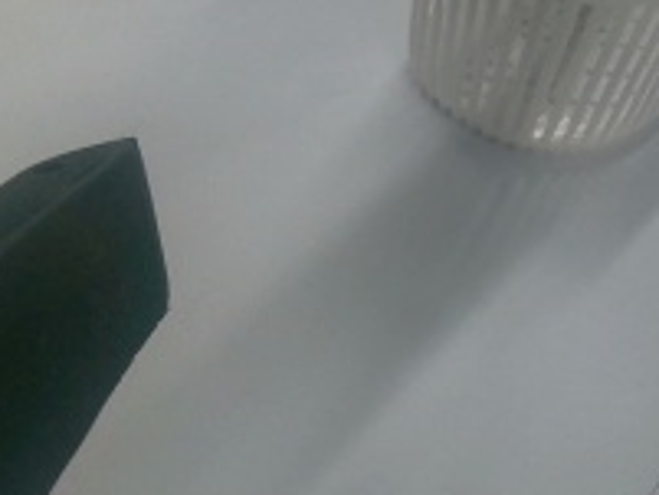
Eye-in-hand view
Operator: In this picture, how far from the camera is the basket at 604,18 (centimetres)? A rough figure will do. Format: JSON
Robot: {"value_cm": 18}
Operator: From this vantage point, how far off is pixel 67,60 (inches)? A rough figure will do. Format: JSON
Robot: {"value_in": 11}
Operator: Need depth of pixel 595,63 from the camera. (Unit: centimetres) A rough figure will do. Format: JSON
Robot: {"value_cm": 20}
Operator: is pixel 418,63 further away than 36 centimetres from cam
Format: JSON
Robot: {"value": false}
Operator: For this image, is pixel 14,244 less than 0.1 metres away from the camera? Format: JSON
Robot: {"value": true}
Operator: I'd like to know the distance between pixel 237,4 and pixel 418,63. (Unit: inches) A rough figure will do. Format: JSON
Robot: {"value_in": 3}
